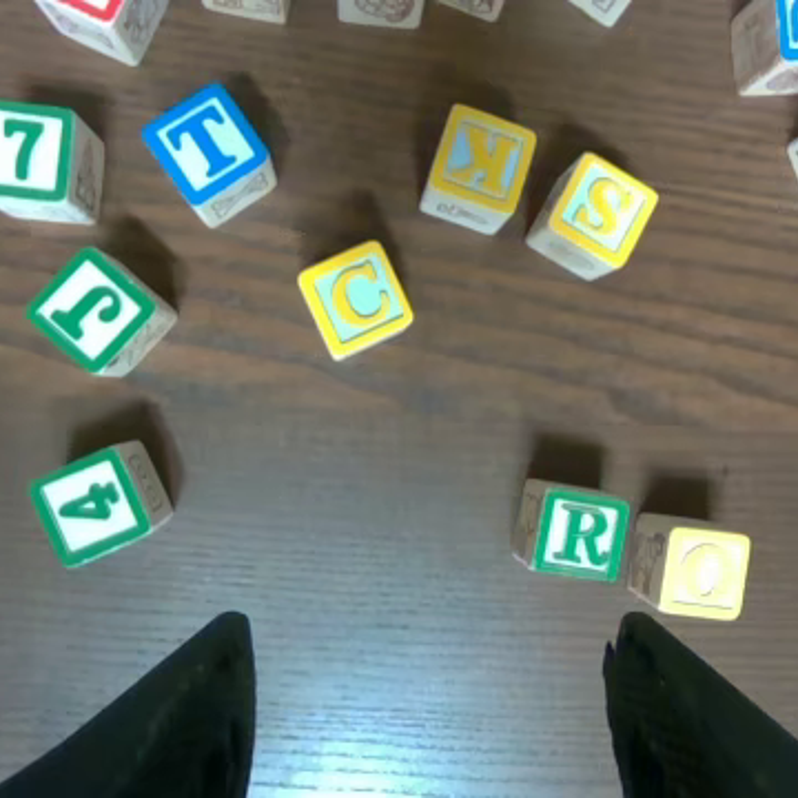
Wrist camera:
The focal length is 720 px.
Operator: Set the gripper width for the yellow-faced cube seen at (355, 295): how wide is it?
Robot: The yellow-faced cube seen at (355, 295) is approximately 29mm in width.
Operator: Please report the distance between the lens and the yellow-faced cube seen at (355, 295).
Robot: Measured from the camera, the yellow-faced cube seen at (355, 295) is 233mm away.
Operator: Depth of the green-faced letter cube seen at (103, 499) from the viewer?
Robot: The green-faced letter cube seen at (103, 499) appears at a camera distance of 224mm.
